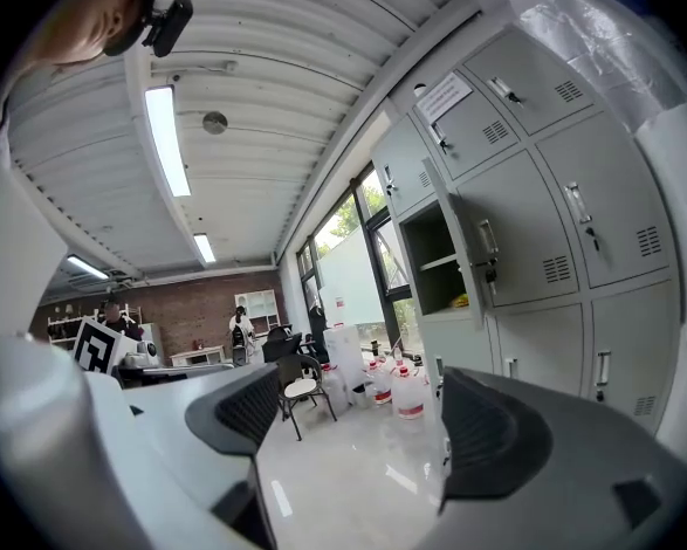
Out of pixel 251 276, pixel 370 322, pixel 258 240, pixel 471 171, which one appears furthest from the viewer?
pixel 251 276

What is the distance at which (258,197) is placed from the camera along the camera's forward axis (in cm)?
240.7

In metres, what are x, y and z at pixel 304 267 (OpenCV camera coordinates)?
(-0.892, -0.177, 4.047)

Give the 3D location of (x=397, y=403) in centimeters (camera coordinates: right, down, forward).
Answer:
(38.5, 94.2, 108.3)

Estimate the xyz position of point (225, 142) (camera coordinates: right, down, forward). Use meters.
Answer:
(-1.208, -1.346, 1.386)

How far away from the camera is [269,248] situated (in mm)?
4308

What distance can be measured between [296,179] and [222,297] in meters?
3.49

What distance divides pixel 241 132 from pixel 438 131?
181.9cm

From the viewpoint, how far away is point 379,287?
72.54 inches

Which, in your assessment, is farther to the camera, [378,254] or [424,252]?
[378,254]

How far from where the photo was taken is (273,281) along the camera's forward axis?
15.307ft

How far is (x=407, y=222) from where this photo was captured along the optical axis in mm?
748

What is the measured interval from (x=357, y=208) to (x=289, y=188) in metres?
1.15

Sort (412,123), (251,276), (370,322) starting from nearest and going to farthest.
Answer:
(412,123) → (370,322) → (251,276)

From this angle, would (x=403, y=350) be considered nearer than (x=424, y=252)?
No

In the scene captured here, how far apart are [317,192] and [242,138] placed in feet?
3.82

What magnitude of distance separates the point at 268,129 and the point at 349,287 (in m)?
2.15

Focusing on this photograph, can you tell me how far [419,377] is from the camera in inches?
41.17

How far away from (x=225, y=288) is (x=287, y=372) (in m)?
3.50

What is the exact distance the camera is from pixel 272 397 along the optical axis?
0.255 feet

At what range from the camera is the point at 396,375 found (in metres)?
1.17

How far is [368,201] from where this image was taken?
6.644ft

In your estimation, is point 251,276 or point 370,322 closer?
point 370,322
